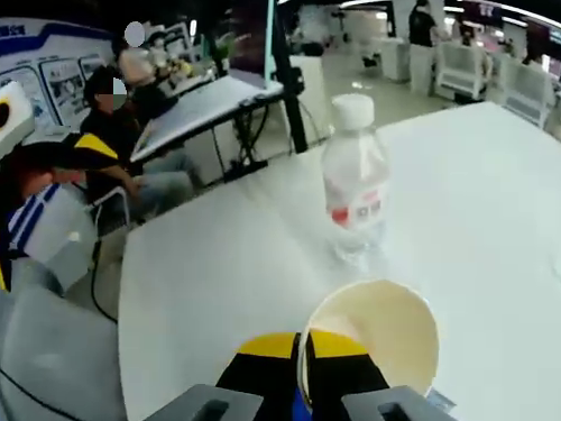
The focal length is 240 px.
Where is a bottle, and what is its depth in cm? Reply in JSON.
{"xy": [355, 162], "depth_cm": 17.4}
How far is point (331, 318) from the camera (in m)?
0.107
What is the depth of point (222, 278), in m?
0.279
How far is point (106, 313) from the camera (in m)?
0.244
